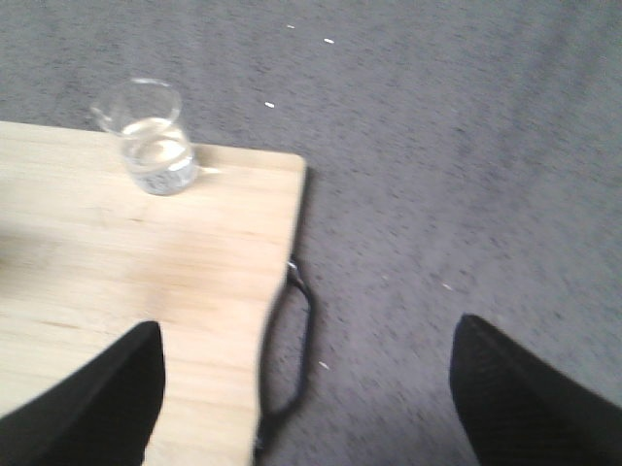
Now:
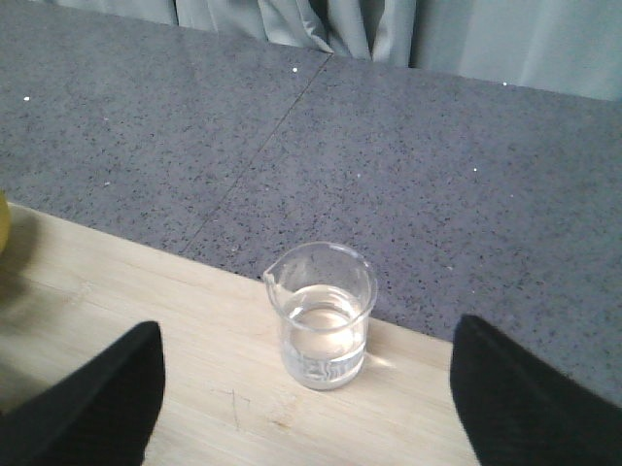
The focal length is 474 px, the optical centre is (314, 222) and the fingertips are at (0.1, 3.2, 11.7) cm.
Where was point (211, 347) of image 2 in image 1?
[76, 182]
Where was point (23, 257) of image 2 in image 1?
out of view
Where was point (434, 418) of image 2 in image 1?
[249, 197]
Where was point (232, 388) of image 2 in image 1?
[97, 205]
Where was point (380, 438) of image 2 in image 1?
[210, 214]
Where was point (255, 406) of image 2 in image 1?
[116, 213]
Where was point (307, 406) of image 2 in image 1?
[156, 206]
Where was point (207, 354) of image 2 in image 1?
[73, 188]
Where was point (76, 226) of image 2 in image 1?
out of view
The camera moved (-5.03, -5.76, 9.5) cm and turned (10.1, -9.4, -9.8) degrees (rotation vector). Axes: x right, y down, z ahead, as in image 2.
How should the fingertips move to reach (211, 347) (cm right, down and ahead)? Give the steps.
Match in image 1: (76, 182)
Lens distortion: small
With the camera's turn undone = (76, 182) rotated by (-10.1, 9.4, 9.8) degrees = (170, 235)
Parallax in y = 235 - 347 = -112 px
Pixels from centre = 235 - 222 = 13 px
Depth = (focal length * move down - pixels from centre * move ahead) / parallax = (474 * (-5.76) - 13 * 9.5) / (-112) = (-2730.24 - 123.5) / (-112) = -2853.74 / (-112) = 25.5 cm
Right of the camera = (x - centre x) * depth / focal length = (211 - 314) * 25.5 / 474 = -5.5 cm
Down from the camera = (y - centre y) * depth / focal length = (347 - 222) * 25.5 / 474 = 6.7 cm
Offset = (right, down, depth) - fingertips = (-5.5, 6.7, 25.5) - (0.1, 3.2, 11.7) = (-5.6, 3.5, 13.8) cm
Would the fingertips close on that exact spot? no
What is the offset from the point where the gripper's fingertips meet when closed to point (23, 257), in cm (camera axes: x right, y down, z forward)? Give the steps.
Match in image 1: out of view, so can't triangulate
Estimated depth: about 30.3 cm
Right of the camera: about -18.3 cm
Down from the camera: about 2.2 cm
Offset = (right, down, depth) - fingertips = (-18.3, 2.2, 30.3) - (0.1, 3.2, 11.7) = (-18.4, -1.0, 18.6) cm
Would the fingertips close on that exact spot? no
